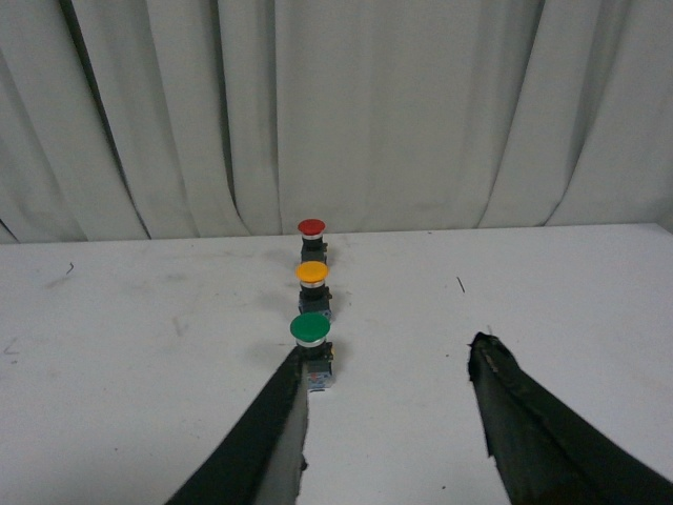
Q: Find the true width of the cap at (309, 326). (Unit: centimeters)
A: 3.6
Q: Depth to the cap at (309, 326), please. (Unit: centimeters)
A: 40.2
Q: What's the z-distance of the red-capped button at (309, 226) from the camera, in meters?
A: 0.575
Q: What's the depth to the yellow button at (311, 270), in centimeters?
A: 47.4
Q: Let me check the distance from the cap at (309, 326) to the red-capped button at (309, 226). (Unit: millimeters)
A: 204
